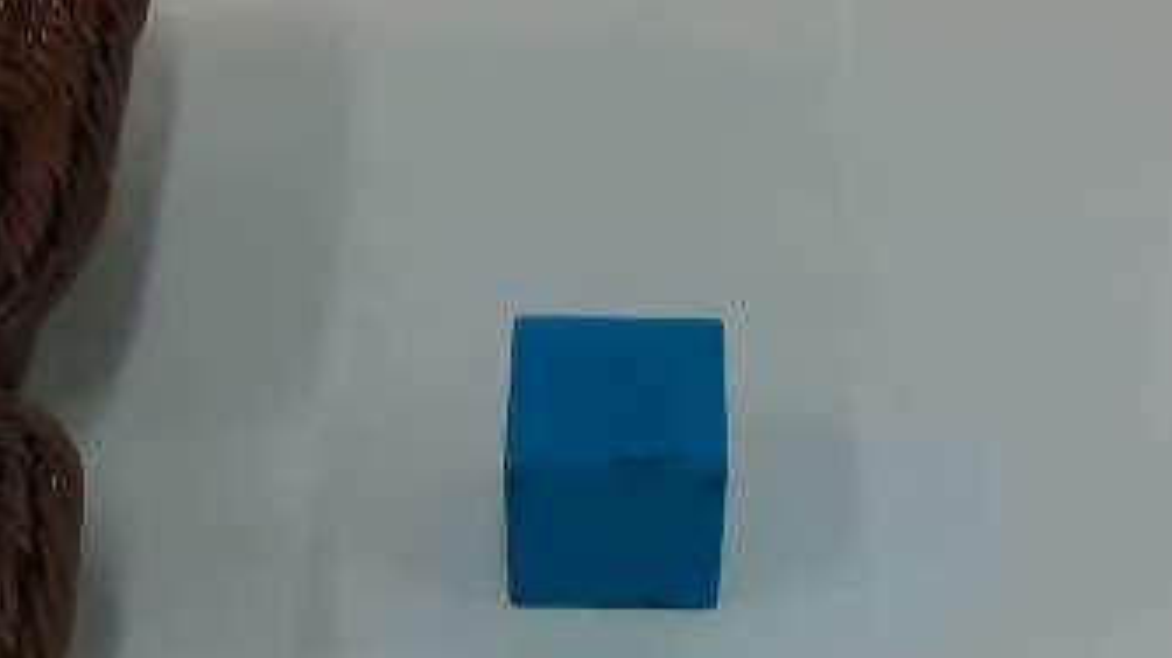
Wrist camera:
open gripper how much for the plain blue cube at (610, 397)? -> 4.8 cm.
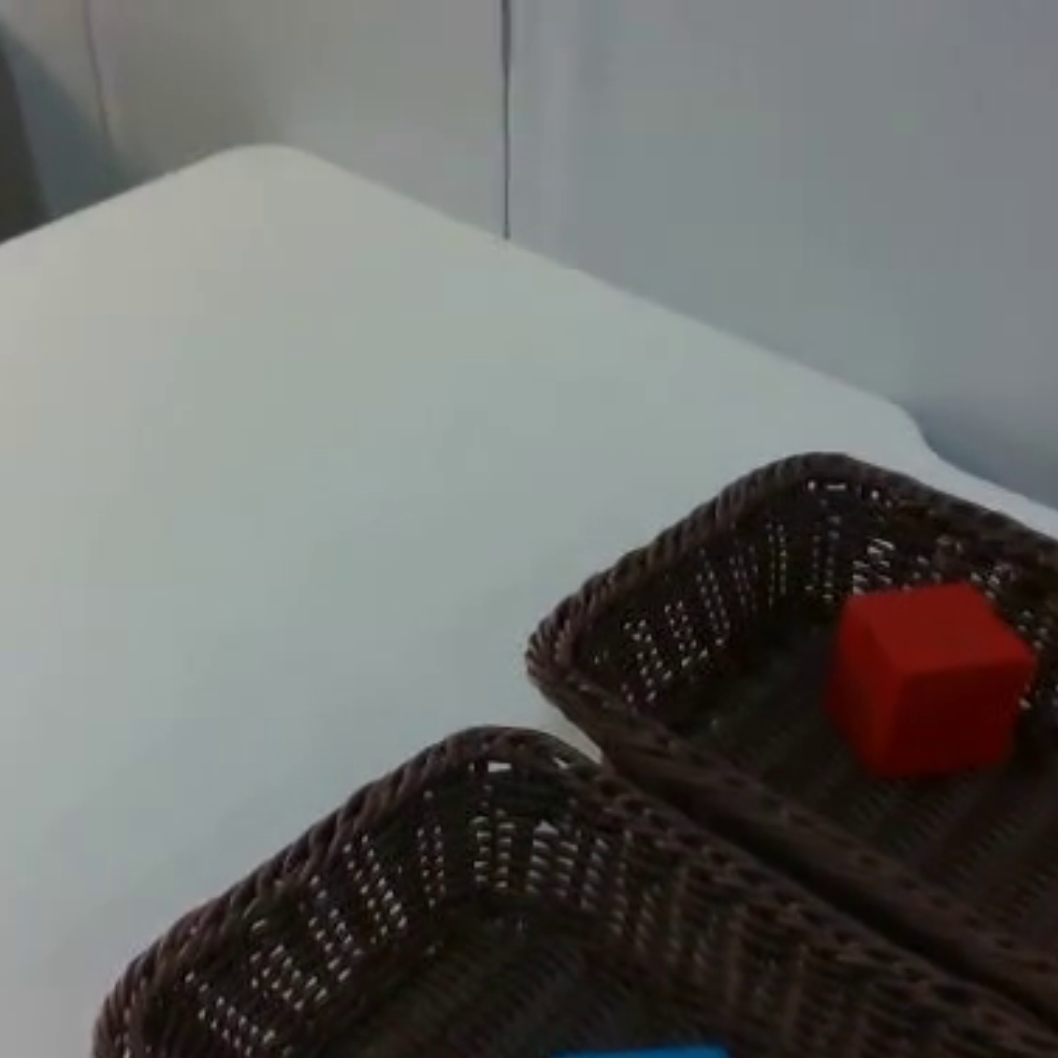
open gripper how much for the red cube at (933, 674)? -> 7.1 cm.
